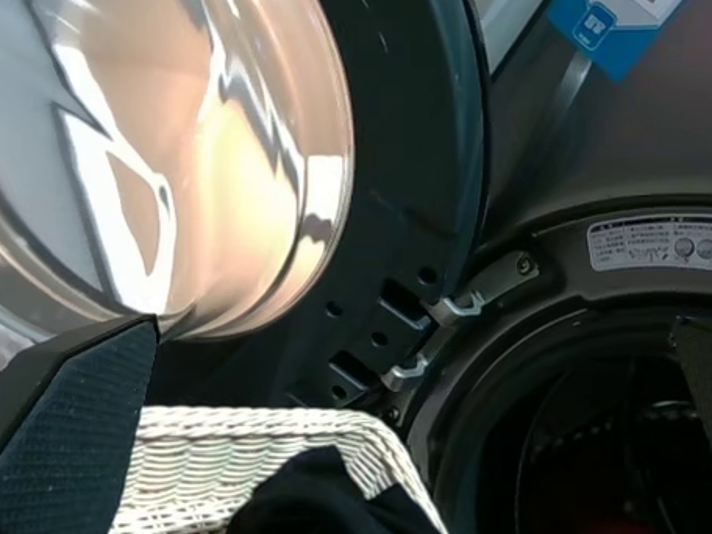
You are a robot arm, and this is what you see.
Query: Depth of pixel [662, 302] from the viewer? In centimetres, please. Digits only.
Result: 27.8
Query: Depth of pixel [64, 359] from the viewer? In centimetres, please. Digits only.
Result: 8.2
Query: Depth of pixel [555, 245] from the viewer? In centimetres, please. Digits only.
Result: 31.8
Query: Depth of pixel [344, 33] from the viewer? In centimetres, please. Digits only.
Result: 27.6
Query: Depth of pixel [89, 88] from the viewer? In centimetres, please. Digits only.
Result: 33.0
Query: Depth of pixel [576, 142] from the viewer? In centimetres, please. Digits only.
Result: 29.7
